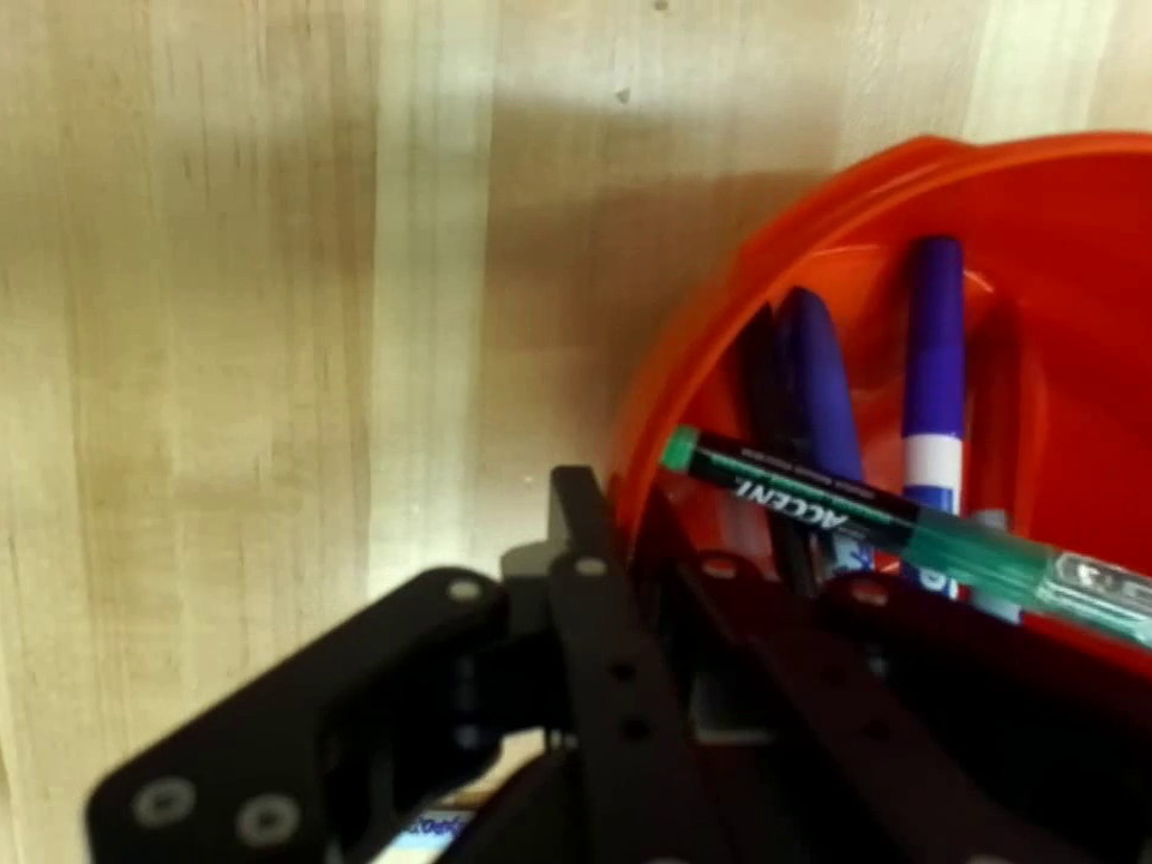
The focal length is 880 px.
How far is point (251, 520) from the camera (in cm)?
23.8
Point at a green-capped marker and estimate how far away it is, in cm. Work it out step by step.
Position in the image: (796, 498)
Opposite edges: (935, 572), (955, 514)
Size in the image = √((955 - 935)² + (572 - 514)²) = 61 px
Physical size ≈ 1.1 cm
Depth = focal length · physical size / size in the image = 880 · 1.1 / 61 = 15.9 cm
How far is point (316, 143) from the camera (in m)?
0.208
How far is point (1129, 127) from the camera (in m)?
0.200
